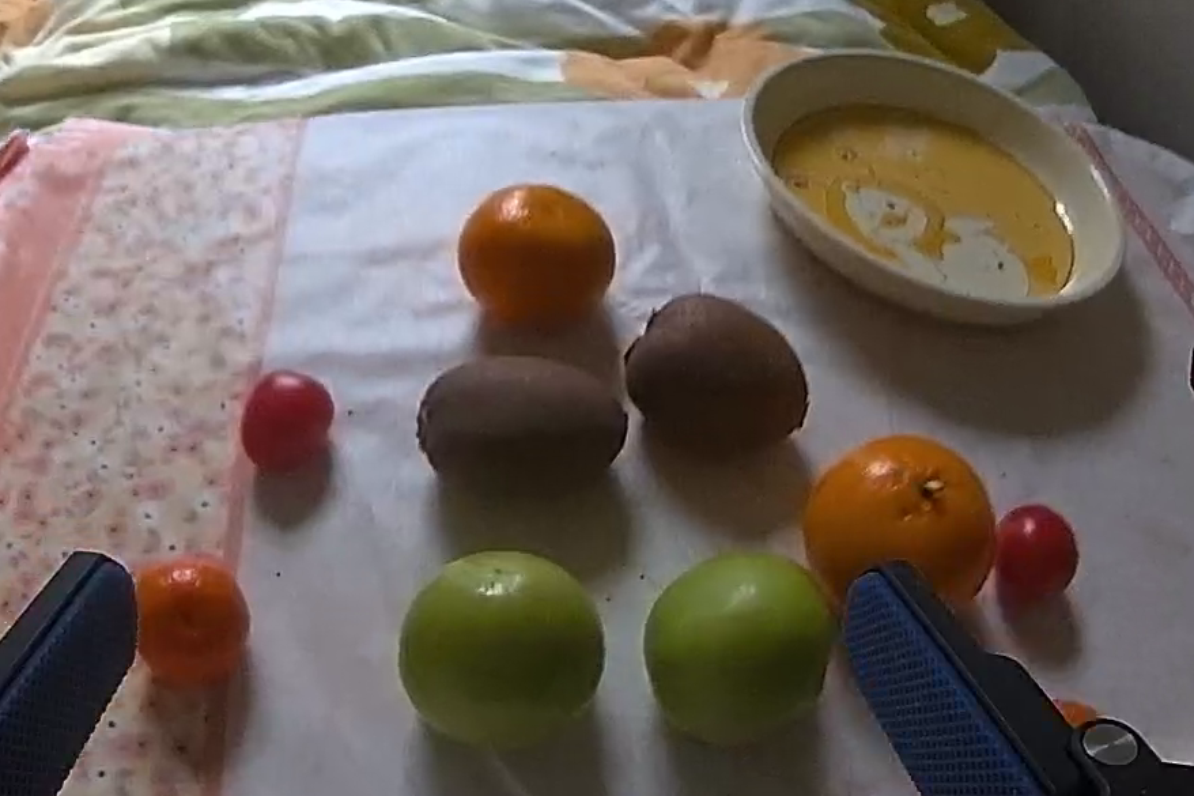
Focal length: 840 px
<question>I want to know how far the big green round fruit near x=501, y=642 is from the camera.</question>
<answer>Looks like 18.5 cm.</answer>
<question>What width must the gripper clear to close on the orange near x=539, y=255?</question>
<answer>About 5.6 cm across.</answer>
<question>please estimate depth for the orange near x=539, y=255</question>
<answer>I'd estimate 29.1 cm.</answer>
